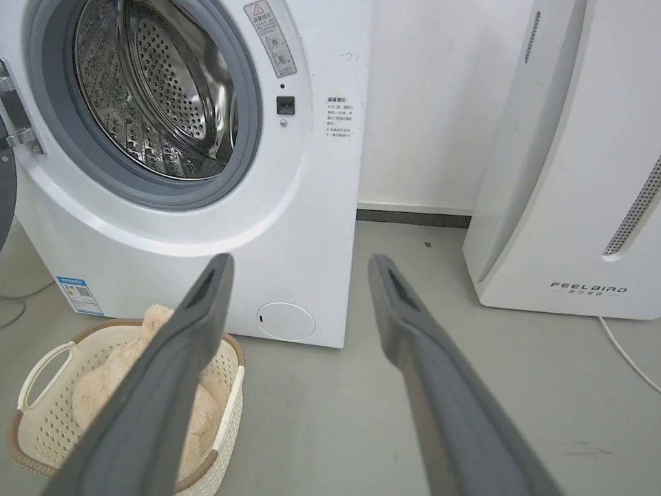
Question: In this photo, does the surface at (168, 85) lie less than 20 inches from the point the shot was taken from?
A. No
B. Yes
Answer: A

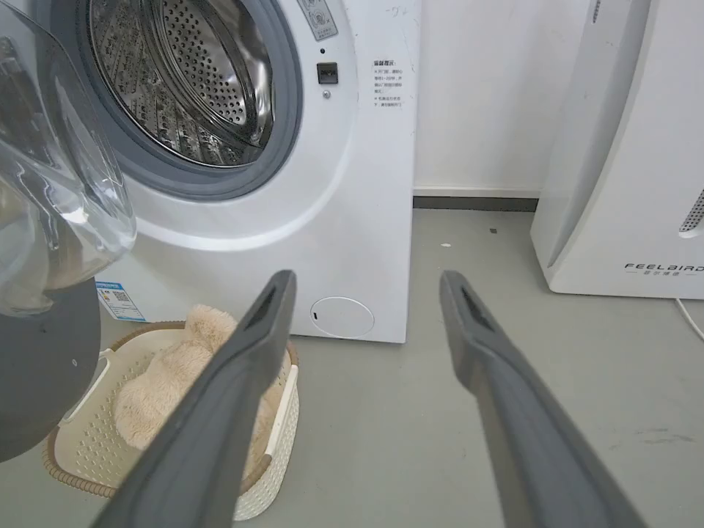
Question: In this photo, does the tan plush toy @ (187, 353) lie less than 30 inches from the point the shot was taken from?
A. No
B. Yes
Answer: B

